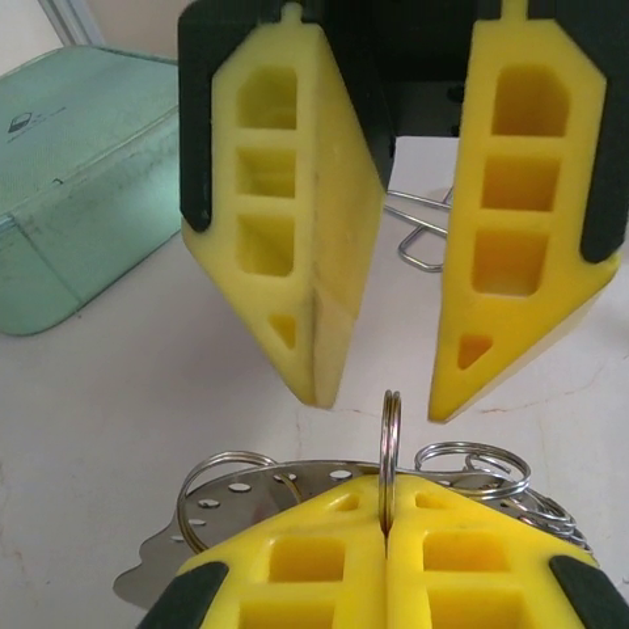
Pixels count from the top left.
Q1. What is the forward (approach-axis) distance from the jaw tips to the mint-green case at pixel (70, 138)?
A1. 325 mm

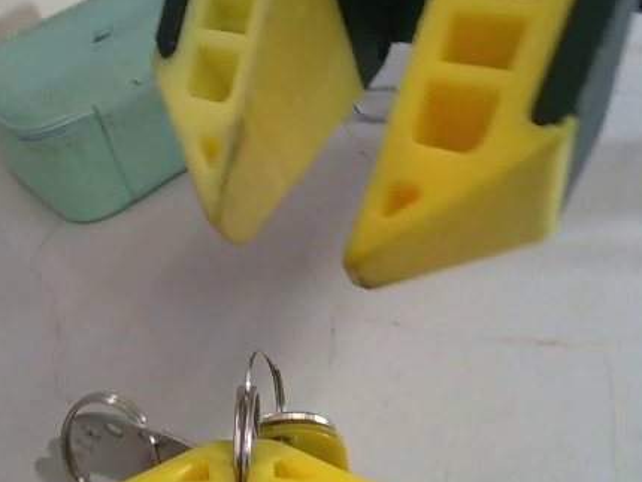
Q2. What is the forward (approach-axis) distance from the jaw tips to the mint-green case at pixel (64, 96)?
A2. 372 mm

